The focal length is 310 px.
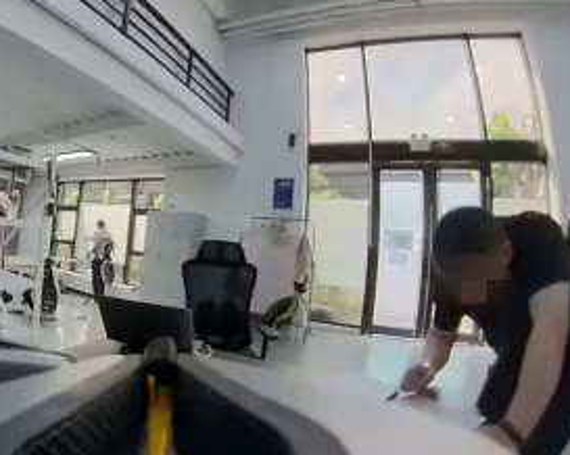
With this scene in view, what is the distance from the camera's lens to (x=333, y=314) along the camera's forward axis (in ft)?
15.267

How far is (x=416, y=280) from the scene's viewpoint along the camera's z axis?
4.507 metres

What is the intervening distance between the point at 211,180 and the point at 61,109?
2.457 metres

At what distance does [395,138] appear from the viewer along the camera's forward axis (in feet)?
15.225

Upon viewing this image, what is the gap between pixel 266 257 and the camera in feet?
14.344

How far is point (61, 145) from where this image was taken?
3.549m

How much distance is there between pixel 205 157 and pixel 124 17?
8.000 feet

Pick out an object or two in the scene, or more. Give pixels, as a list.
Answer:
- knife (157,422)

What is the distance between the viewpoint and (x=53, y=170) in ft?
5.457

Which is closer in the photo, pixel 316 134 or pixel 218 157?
pixel 218 157

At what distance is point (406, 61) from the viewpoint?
4.678 m

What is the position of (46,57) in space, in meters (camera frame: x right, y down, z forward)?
(-1.554, -1.192, 1.540)

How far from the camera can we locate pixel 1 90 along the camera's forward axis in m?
1.999

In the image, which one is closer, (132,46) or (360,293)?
(132,46)

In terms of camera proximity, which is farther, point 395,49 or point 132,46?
point 395,49

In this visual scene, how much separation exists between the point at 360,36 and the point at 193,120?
3.246m

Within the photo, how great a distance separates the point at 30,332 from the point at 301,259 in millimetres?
3080

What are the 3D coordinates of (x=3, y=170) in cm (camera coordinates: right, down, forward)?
(-207.9, -41.0, 170.0)
